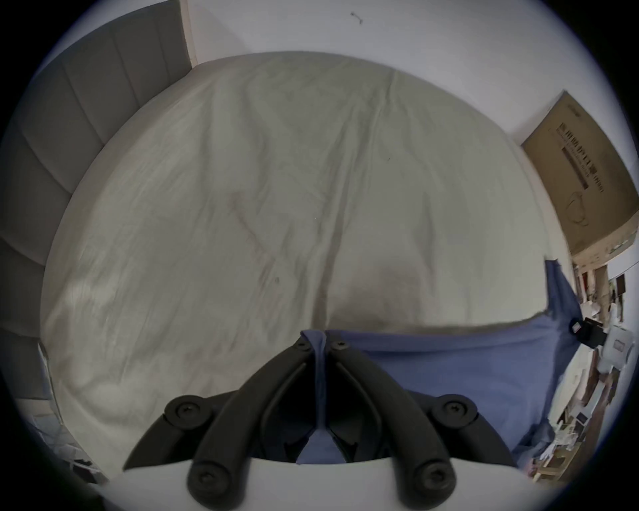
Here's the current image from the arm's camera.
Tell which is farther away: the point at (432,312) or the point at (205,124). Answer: the point at (205,124)
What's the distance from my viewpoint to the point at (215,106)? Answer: 8.0 inches
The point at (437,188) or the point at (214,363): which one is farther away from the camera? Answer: the point at (437,188)
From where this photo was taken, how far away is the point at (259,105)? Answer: 8.2 inches
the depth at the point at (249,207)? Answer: 5.9 inches
